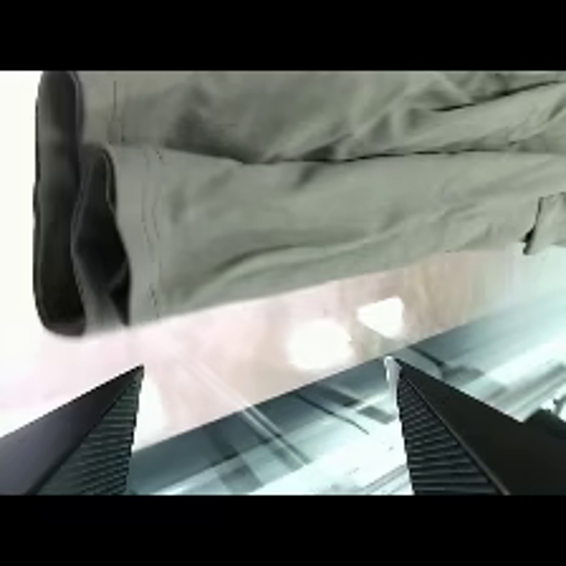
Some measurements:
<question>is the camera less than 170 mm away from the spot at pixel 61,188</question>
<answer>No</answer>
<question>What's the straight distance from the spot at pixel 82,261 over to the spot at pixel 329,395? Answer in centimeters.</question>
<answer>Roughly 29.3 cm in a straight line.</answer>
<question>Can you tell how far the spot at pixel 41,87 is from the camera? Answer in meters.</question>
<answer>It's about 0.245 m away.</answer>
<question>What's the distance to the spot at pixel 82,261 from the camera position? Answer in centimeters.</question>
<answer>The depth is 28.2 cm.</answer>
